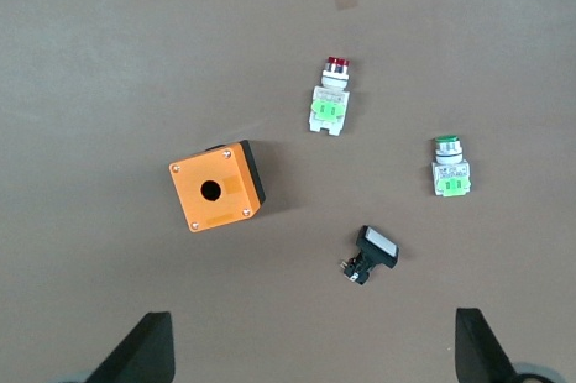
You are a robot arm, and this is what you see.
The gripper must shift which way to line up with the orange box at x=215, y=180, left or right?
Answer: Left for the orange box at x=215, y=180.
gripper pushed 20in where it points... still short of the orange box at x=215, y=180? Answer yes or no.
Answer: no
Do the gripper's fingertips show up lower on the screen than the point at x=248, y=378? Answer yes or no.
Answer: No.
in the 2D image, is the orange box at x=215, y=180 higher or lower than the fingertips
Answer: The orange box at x=215, y=180 is higher in the 2D image.
